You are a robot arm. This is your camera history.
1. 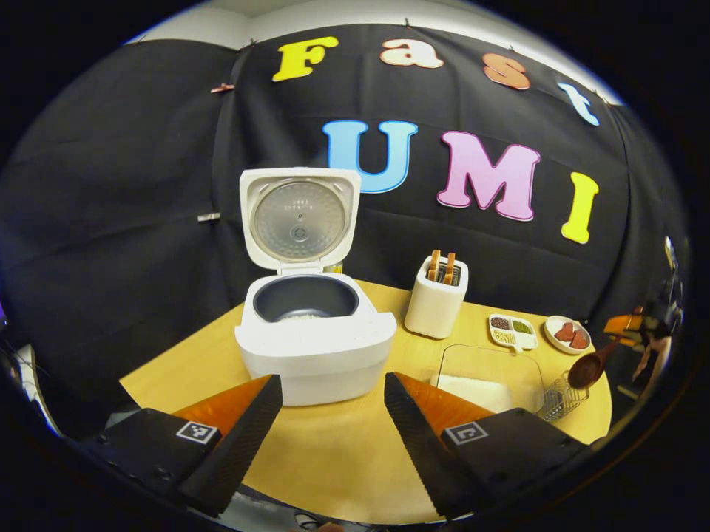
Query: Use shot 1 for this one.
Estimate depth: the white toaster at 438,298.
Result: ~499 millimetres
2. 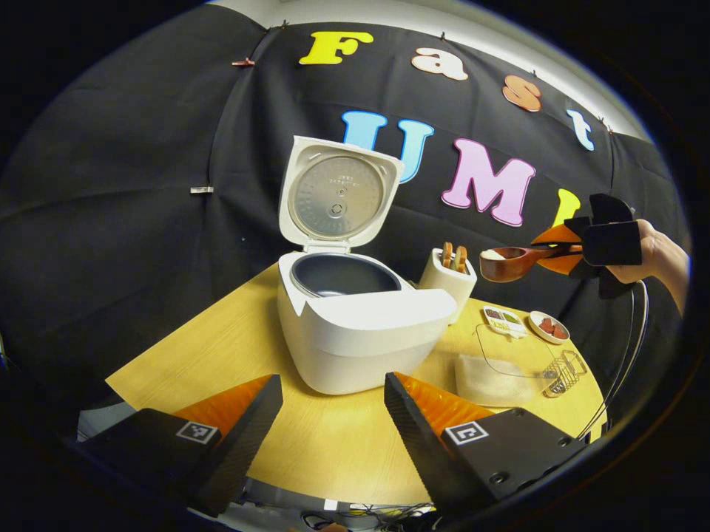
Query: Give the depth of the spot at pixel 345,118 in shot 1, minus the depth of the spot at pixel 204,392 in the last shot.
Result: 431 millimetres
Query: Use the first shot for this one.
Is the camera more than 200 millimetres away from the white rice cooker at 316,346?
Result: Yes
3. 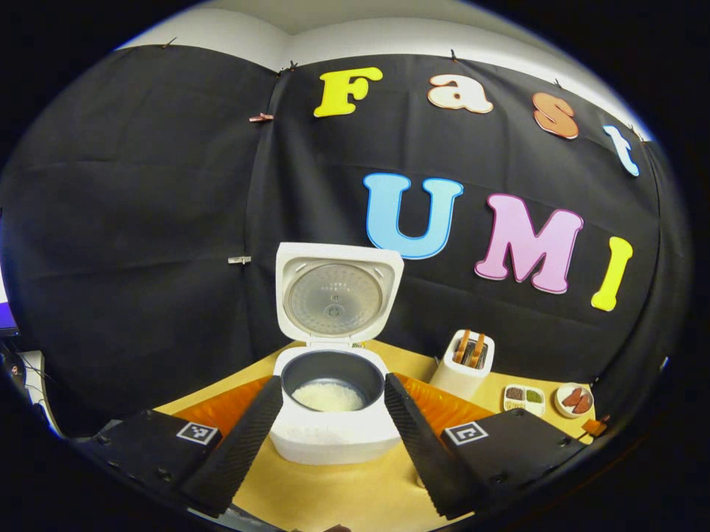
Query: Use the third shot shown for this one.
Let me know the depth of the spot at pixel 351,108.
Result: ~725 millimetres
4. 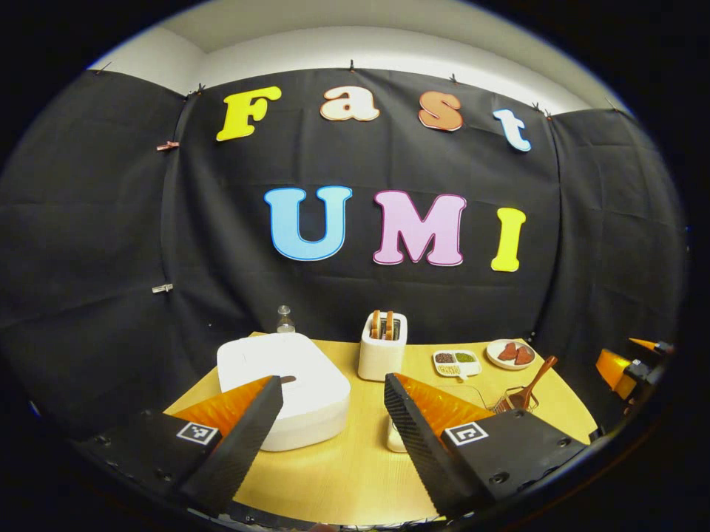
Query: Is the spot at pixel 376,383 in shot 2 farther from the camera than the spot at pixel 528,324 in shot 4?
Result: No
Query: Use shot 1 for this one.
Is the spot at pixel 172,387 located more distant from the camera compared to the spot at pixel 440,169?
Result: No
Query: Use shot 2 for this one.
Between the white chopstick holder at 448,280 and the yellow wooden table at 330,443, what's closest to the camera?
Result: The yellow wooden table
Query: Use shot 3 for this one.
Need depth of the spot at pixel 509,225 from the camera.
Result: ~615 millimetres
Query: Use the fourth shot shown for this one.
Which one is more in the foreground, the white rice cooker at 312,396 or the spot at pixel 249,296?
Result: The white rice cooker at 312,396
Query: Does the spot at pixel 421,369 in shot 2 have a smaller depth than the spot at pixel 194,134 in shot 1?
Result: Yes
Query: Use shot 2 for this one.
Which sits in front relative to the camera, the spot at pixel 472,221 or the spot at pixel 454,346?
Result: The spot at pixel 454,346
